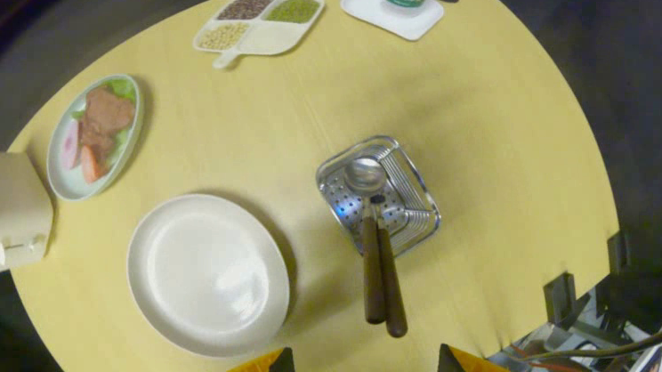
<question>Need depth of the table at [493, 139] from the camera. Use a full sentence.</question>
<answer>The z-distance from the camera to the table at [493, 139] is 13.5 in.</answer>
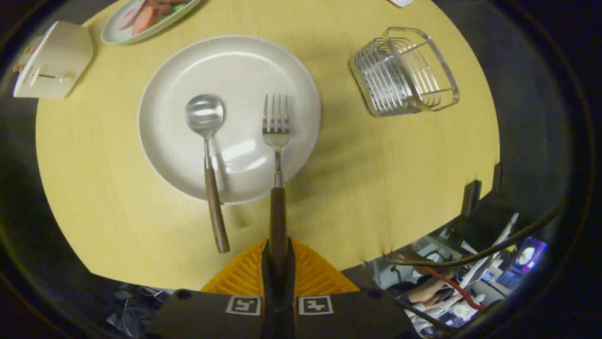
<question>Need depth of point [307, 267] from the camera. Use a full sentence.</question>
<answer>The z-distance from the camera to point [307, 267] is 4.0 in.</answer>
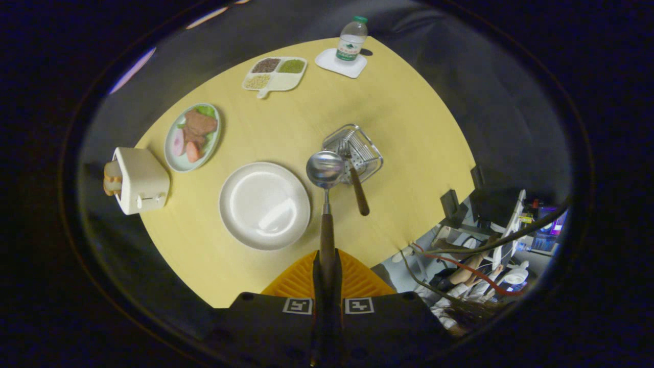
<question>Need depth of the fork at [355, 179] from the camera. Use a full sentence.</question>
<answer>The z-distance from the camera to the fork at [355, 179] is 10.5 in.</answer>
